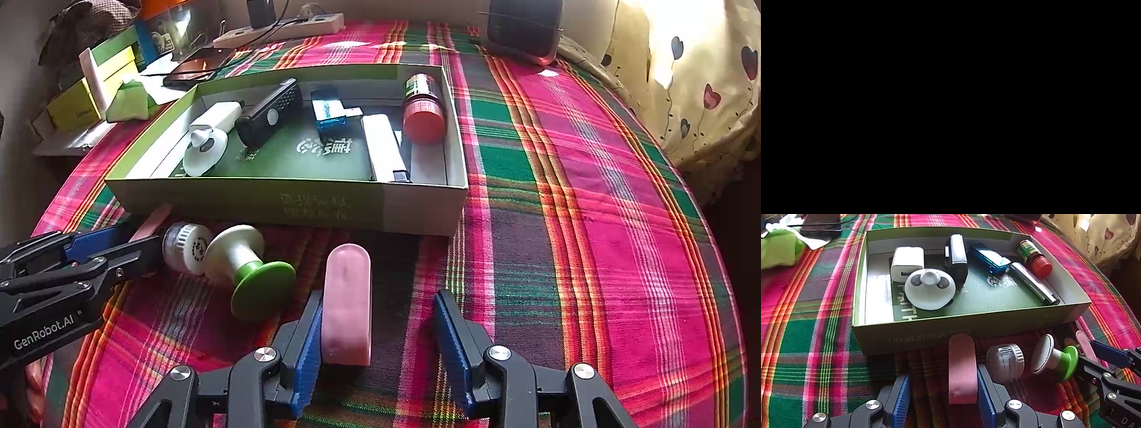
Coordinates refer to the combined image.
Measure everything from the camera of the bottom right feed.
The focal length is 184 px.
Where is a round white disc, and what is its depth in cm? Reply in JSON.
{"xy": [929, 289], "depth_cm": 15.7}
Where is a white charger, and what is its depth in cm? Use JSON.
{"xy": [908, 261], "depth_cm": 17.3}
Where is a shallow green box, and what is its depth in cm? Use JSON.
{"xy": [957, 333], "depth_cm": 13.2}
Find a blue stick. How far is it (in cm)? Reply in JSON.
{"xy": [989, 258], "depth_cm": 20.8}
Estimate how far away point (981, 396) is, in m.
0.095
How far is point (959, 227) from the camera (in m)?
0.215
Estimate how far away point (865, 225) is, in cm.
26.7
